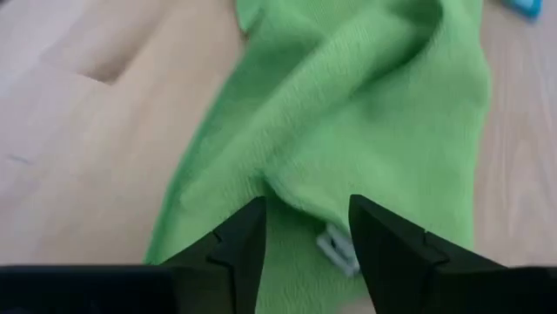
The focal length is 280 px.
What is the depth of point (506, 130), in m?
0.18
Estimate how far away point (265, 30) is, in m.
0.17
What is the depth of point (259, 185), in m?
0.13
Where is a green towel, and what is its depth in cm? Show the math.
Position in the image: (345, 117)
Opposite edges: (184, 156), (475, 156)
Span in pixels = 475 - 184 = 291 px
Real span ≈ 15.4 cm
Depth = focal length * real span / span in pixels = 280 * 15.4 / 291 = 14.8 cm
